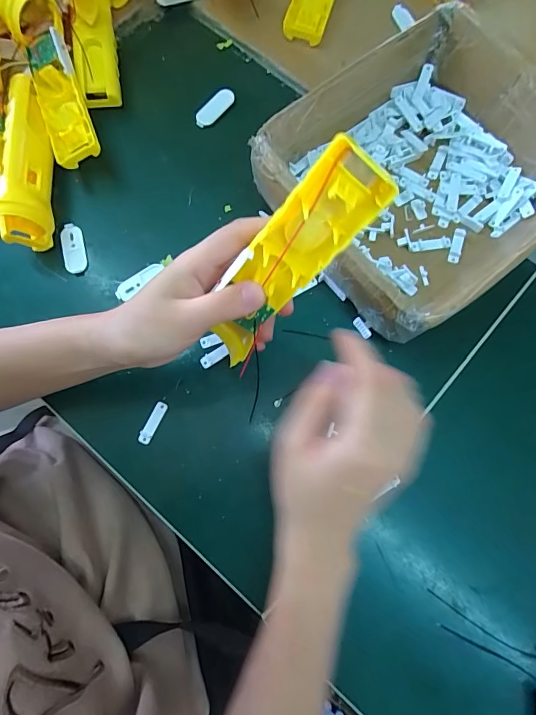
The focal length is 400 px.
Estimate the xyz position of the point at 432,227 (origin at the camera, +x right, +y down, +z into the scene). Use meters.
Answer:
(0.154, -0.121, 0.376)

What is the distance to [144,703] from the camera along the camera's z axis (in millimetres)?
272

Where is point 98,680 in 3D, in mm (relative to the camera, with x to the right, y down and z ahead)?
(-110, 211, 257)

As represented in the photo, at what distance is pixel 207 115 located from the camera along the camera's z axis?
41.9 cm

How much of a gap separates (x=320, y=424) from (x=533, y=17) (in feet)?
1.802

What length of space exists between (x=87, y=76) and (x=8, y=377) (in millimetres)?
308

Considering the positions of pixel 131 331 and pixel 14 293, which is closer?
pixel 131 331

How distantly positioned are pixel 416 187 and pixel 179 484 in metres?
0.349

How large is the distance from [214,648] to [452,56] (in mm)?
573

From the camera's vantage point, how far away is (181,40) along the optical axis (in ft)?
1.481

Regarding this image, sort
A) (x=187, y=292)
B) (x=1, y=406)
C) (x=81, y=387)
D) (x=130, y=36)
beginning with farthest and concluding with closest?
(x=130, y=36) > (x=81, y=387) > (x=1, y=406) > (x=187, y=292)

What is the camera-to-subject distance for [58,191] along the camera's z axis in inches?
15.98

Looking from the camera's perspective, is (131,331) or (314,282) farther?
(314,282)

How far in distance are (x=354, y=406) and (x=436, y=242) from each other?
0.236 m

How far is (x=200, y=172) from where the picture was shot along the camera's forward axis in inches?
16.85

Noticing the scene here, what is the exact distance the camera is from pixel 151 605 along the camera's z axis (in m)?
0.347

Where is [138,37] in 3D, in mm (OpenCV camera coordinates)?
(-142, -353, 452)

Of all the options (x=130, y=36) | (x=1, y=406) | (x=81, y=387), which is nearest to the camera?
(x=1, y=406)

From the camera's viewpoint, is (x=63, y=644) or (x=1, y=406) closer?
(x=63, y=644)

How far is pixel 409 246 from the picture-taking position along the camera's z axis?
37.1 centimetres

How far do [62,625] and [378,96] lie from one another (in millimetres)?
497

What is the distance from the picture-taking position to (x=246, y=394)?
353mm

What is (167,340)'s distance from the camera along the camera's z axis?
0.251 meters
